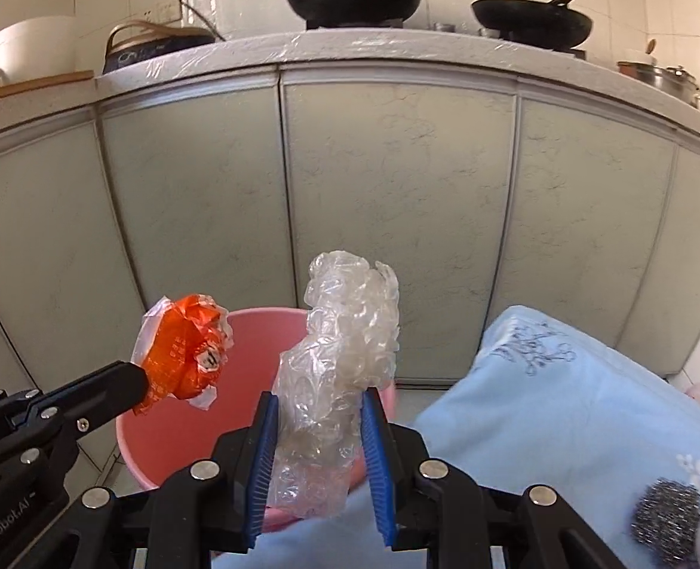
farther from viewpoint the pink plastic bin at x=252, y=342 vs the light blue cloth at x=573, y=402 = the pink plastic bin
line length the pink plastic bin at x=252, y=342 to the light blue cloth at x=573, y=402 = 31.2 cm
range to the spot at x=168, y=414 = 29.4 cm
